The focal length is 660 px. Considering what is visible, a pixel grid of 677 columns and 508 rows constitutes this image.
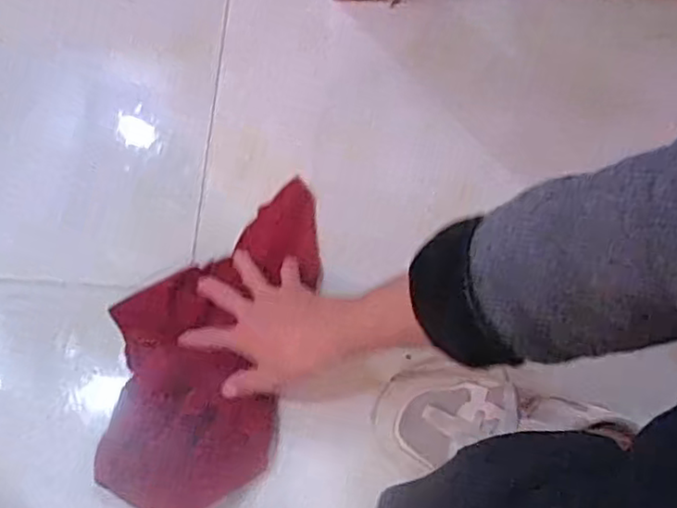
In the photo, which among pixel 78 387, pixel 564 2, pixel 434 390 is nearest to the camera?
pixel 434 390

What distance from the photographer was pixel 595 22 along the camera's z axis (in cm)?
68.1

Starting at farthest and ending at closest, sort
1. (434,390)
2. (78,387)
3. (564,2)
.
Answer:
(564,2), (78,387), (434,390)

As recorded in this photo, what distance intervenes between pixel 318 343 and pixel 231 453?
0.122 m

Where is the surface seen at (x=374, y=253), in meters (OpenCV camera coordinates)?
(0.036, 0.000, 0.653)

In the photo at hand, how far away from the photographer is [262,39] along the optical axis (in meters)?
0.709

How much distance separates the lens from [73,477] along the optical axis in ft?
1.946

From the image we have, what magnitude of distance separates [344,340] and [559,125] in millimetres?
316

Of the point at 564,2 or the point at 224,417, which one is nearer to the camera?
the point at 224,417

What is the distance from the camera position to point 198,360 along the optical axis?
0.594 metres

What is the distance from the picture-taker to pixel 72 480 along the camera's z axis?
1.942ft

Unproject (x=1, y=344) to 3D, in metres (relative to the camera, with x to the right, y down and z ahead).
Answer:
(-0.321, 0.086, 0.640)

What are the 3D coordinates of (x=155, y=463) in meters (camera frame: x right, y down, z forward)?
(-0.157, 0.179, 0.568)

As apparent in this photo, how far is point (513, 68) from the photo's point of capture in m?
0.685

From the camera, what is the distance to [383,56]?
2.312ft

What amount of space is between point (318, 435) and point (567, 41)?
18.58 inches

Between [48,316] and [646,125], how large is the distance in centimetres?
62.4

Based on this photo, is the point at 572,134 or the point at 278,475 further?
the point at 572,134

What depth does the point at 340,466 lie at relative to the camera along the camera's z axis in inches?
23.05

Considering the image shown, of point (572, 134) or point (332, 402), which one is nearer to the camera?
point (332, 402)

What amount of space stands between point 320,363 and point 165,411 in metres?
0.141

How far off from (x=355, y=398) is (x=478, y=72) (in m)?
0.360

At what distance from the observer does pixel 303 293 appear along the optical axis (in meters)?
0.596
